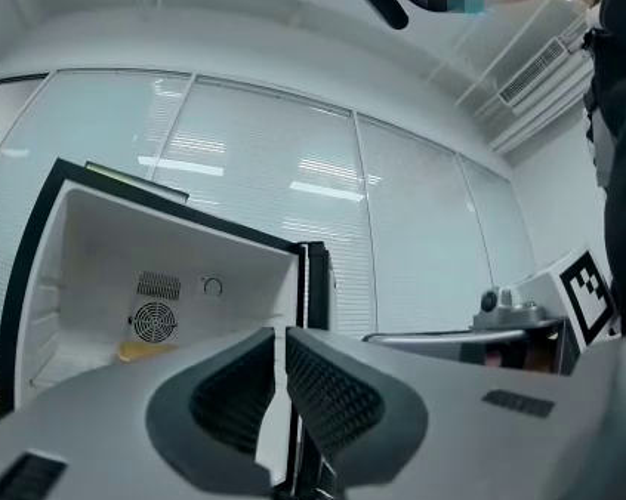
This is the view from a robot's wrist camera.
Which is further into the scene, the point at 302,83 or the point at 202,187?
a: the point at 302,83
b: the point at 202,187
a
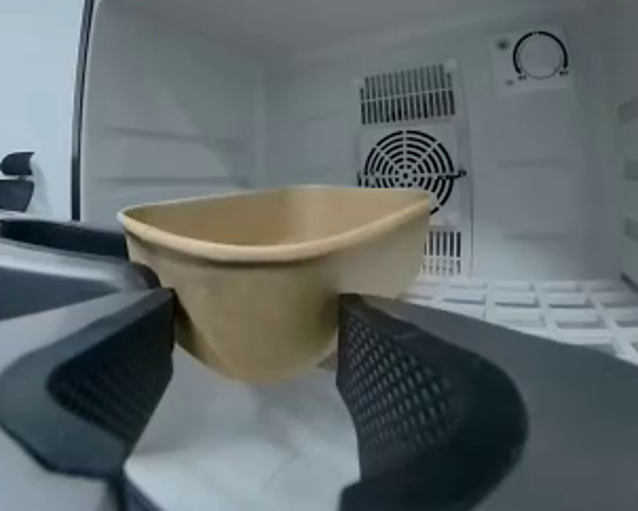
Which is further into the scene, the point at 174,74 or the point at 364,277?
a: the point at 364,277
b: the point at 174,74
b
